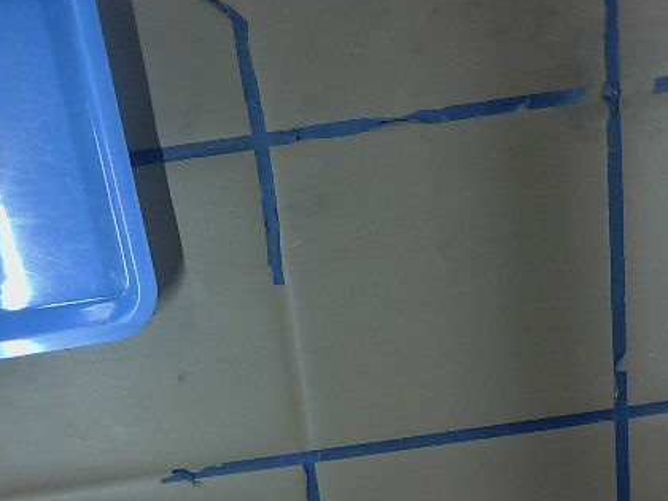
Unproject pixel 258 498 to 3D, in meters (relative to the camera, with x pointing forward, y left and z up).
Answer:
(0.563, 0.058, -0.190)

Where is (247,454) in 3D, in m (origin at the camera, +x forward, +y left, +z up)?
(0.553, 0.065, -0.153)

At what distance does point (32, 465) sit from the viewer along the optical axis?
0.548m

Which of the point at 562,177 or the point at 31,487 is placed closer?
the point at 562,177

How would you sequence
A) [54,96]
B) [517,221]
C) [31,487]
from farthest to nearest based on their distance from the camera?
[31,487]
[517,221]
[54,96]

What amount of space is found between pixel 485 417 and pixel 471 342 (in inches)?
2.43

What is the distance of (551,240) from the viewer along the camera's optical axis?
52.2cm

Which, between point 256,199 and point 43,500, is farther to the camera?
point 43,500

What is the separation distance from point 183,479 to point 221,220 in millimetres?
204

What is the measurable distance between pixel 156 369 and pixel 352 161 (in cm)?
20.6

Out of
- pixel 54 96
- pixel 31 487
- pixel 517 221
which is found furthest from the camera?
pixel 31 487

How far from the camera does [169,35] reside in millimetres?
475

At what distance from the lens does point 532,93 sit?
49.6 cm

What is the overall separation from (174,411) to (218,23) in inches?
10.86

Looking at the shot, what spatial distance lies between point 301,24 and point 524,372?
0.294m

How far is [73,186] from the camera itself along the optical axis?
497mm

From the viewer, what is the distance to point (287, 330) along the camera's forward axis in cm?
53.0

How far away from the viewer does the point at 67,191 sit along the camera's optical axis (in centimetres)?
49.7

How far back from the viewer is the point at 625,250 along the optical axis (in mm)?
527

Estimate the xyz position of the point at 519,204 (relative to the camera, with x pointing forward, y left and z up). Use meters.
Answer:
(0.515, -0.128, 0.032)

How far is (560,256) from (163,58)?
30.3 cm

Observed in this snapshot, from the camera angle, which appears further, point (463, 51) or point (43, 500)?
point (43, 500)

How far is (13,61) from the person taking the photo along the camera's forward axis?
47.4 cm
